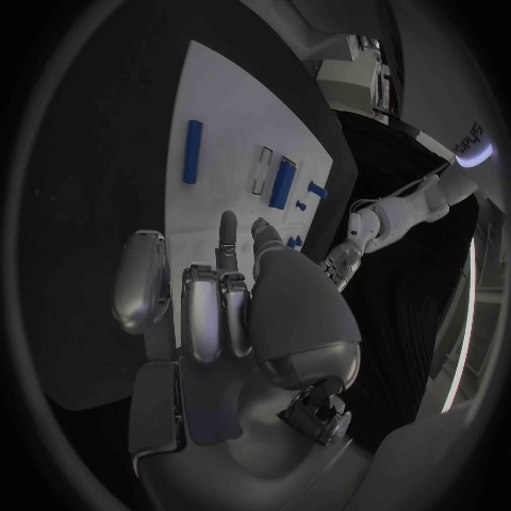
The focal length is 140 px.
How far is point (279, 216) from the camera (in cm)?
28.4
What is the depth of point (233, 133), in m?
0.150
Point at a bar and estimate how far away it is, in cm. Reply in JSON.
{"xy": [193, 149], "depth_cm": 12.0}
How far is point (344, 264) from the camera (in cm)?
36.0
